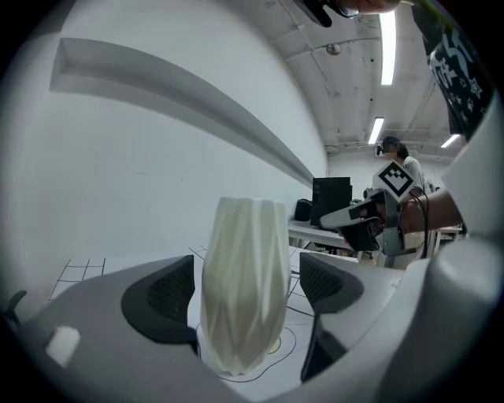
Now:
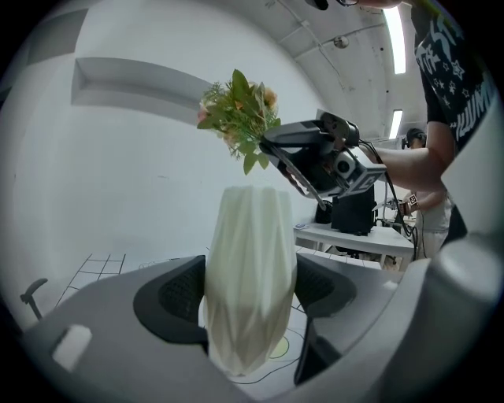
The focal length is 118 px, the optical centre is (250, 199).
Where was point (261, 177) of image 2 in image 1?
[243, 175]
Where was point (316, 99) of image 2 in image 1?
[301, 101]
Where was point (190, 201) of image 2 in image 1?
[172, 200]
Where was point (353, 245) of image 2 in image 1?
[331, 241]
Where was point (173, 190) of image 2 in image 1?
[154, 188]
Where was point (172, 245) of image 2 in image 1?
[154, 246]
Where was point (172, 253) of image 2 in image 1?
[155, 254]
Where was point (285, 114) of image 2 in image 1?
[271, 114]
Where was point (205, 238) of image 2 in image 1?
[188, 238]
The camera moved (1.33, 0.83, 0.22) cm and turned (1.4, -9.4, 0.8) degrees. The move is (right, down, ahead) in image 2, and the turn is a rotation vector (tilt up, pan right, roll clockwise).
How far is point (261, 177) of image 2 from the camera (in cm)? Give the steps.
Match in image 1: (243, 175)
Lens distortion: small
With the camera's turn undone = (243, 175) rotated by (-1.4, 9.4, -0.8) degrees = (262, 178)
Disparity in x = 262 - 261 = 1 px, too small to triangulate
Depth by eye ~ 82.5 cm
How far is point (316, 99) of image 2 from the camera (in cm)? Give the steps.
Match in image 1: (301, 101)
Lens distortion: too large to triangulate
Depth by eye ~ 137.9 cm
